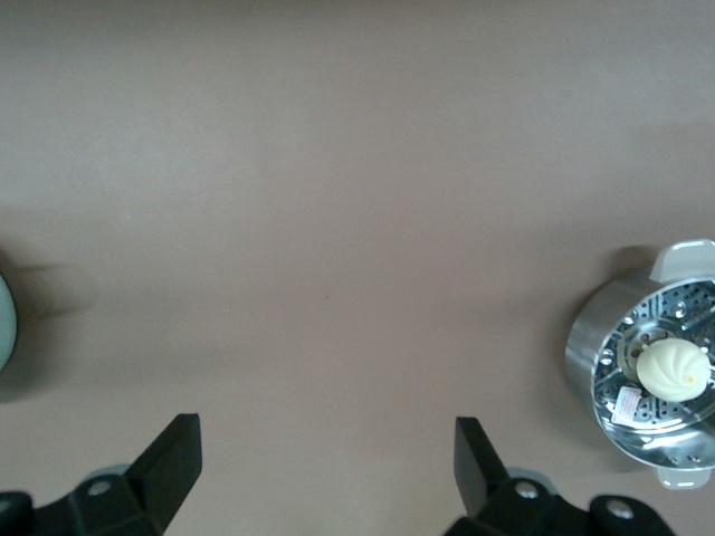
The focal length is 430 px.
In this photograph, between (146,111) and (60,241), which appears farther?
(60,241)

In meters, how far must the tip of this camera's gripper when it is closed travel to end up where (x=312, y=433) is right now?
0.485

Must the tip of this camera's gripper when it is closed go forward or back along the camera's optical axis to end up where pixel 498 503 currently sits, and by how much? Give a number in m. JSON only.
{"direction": "back", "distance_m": 0.063}

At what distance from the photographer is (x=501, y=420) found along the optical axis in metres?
0.597

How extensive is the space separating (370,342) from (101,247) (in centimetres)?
37.8

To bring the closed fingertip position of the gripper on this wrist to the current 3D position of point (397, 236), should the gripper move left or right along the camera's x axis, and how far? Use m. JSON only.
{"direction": "right", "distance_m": 0.057}

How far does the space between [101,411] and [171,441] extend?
605mm

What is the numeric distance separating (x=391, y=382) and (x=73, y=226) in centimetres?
47.0

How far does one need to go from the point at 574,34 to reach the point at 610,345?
38.7 centimetres

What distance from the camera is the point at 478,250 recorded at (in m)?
0.548

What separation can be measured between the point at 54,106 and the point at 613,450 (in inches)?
34.18

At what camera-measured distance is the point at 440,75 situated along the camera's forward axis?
1.657 ft

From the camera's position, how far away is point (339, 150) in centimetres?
52.7

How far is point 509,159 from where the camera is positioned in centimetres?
52.2

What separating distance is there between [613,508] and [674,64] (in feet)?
1.897

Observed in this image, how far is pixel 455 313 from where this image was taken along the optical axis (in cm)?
56.7

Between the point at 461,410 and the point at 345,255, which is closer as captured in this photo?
the point at 345,255

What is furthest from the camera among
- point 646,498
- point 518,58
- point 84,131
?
point 646,498

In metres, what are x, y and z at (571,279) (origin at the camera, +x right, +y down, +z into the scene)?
(0.270, 0.013, 0.551)

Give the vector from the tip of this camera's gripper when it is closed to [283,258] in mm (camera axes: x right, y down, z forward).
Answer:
(-89, -74, 395)

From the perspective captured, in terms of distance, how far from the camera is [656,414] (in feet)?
1.903

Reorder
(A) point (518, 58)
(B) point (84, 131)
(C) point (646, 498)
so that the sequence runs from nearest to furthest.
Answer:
(A) point (518, 58) < (B) point (84, 131) < (C) point (646, 498)

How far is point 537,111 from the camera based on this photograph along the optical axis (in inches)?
20.05

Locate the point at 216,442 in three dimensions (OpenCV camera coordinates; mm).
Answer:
(-209, 251, 623)

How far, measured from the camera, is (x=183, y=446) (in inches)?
5.33

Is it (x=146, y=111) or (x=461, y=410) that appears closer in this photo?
(x=146, y=111)

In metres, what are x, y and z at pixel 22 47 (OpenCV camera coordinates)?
(-0.407, -0.268, 0.518)
